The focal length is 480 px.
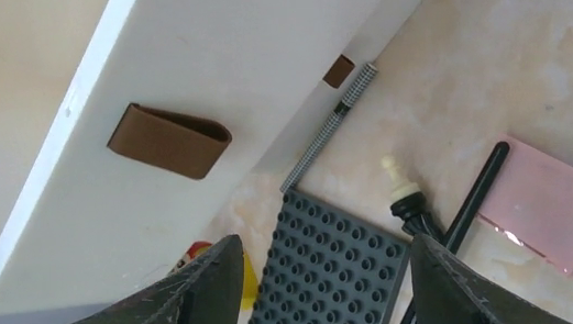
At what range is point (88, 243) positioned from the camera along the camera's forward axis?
201 mm

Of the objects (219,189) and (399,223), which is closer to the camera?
(219,189)

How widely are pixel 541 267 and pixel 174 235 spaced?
0.194 meters

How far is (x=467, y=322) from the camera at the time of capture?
0.274ft

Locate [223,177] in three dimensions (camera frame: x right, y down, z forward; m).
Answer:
(-0.026, 0.007, 0.205)

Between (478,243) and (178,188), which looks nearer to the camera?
(178,188)

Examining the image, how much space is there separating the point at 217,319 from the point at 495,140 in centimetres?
22.1

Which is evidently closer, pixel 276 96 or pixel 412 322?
pixel 276 96

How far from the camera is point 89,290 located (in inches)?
8.98

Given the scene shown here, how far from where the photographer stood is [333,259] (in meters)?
0.348

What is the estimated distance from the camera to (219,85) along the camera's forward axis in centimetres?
16.3

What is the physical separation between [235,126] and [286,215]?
21.7 centimetres

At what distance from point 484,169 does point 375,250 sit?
0.099 meters

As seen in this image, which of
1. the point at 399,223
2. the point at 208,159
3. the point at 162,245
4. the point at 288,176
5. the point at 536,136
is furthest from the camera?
the point at 288,176

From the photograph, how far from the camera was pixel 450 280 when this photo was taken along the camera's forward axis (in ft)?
0.329

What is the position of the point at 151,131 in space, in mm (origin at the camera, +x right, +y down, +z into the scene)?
(-43, -10, 159)

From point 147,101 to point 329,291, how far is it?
23.5 cm

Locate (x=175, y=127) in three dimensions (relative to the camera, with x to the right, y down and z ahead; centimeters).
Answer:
(-3.5, -1.1, 16.0)

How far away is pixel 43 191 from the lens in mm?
168

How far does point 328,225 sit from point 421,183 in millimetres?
83

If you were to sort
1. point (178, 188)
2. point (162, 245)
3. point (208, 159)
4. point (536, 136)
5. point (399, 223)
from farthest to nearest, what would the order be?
1. point (399, 223)
2. point (536, 136)
3. point (162, 245)
4. point (178, 188)
5. point (208, 159)

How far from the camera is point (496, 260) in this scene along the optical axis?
0.265 meters

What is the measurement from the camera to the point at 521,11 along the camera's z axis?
27.3 centimetres
